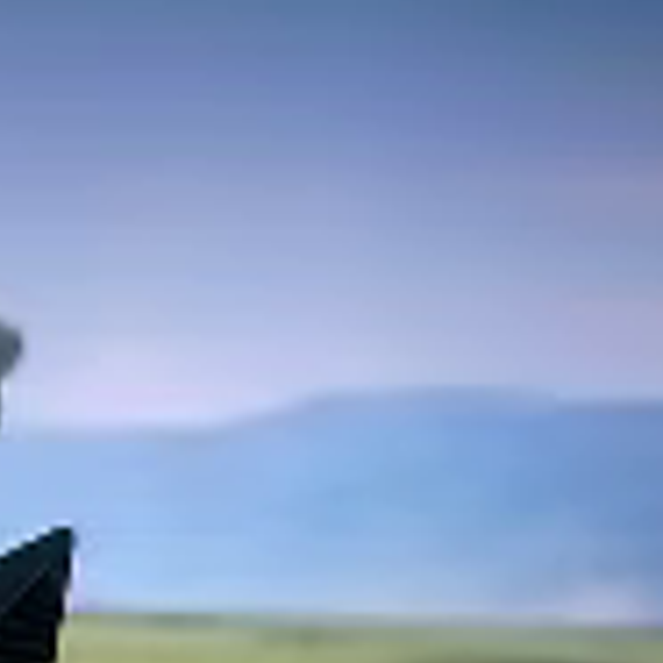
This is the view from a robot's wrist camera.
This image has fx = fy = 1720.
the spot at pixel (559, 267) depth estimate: 19.3 in.
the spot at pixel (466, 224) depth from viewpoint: 19.2 in.
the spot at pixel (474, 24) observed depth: 19.5 in.
